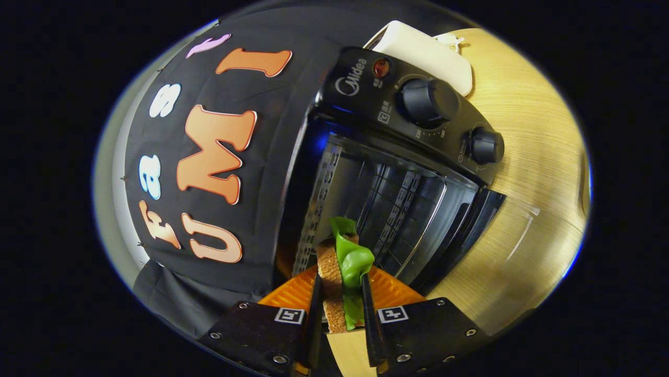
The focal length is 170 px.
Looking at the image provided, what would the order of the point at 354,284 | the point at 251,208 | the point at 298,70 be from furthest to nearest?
the point at 251,208 → the point at 298,70 → the point at 354,284

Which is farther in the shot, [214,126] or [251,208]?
[251,208]

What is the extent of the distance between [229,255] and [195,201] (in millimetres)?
314

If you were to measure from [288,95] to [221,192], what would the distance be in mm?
427

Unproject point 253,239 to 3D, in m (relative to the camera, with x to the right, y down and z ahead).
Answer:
(-0.340, 0.197, 0.597)

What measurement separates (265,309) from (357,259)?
0.240 feet

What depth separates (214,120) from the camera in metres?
0.39

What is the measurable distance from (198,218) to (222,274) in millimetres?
390

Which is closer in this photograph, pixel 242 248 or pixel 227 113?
pixel 227 113

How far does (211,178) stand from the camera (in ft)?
1.52

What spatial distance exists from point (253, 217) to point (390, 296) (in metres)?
0.58

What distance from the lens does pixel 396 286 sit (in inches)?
3.74

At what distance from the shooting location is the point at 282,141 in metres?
0.48

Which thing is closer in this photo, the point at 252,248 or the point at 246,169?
the point at 246,169

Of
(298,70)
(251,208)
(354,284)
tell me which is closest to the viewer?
(354,284)

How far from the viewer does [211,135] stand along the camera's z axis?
0.41 metres

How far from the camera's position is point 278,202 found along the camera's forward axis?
554 mm

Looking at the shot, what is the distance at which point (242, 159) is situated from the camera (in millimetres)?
468

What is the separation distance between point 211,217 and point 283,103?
1.741 feet

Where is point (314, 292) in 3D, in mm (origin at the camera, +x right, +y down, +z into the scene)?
(-16, 71, 92)

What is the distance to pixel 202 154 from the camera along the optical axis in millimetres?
420

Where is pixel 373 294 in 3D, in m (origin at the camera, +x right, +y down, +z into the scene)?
(0.021, 0.070, 0.089)

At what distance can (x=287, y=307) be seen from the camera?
7.4cm
